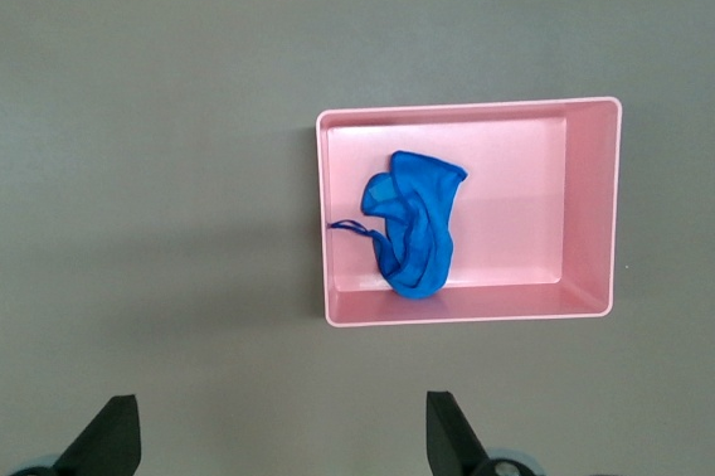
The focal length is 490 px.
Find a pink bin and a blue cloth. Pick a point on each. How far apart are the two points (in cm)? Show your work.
Pink bin: at (531, 223), depth ≈ 63.0 cm
Blue cloth: at (410, 197), depth ≈ 59.9 cm
Gap across the image ≈ 16.7 cm
Depth gap = 63.0 - 59.9 = 3.1 cm
Straight-line distance = √(gap across the image² + depth gap²) = √(16.7² + 3.1²) = 17.0 cm
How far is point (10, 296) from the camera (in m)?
0.667
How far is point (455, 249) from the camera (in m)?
0.639
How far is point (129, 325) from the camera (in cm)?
66.8
